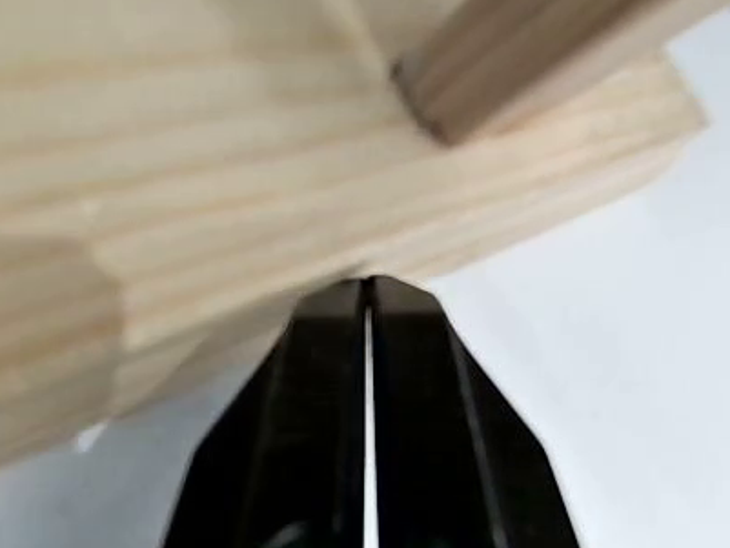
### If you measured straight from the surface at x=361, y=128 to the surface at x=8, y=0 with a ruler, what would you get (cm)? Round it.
approx. 6 centimetres

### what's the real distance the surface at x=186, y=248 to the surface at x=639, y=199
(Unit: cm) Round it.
approx. 13 centimetres

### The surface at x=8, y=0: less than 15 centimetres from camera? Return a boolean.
true

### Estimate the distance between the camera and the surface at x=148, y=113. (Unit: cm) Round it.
approx. 8 centimetres

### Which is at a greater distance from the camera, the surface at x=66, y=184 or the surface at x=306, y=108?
the surface at x=306, y=108

